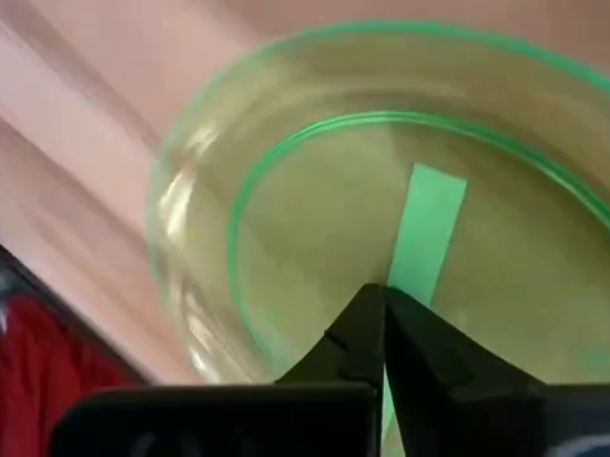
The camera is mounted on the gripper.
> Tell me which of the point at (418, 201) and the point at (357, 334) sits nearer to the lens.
the point at (357, 334)
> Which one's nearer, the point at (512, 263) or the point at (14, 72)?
the point at (512, 263)
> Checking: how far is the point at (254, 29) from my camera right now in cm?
about 8.8 cm
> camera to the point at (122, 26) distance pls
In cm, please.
about 10.2 cm
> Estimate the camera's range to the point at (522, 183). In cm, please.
about 8.1 cm
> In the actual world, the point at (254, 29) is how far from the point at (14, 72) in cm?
about 8.7 cm
